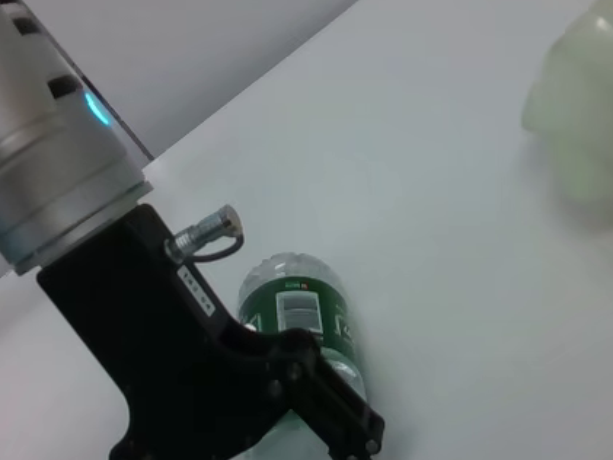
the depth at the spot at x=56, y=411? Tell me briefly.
The camera is 0.585 m from the spot at x=56, y=411.
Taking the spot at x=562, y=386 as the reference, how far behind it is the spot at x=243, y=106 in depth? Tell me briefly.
0.412 m, approximately.
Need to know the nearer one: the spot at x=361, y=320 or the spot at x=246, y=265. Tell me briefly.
The closer one is the spot at x=361, y=320.
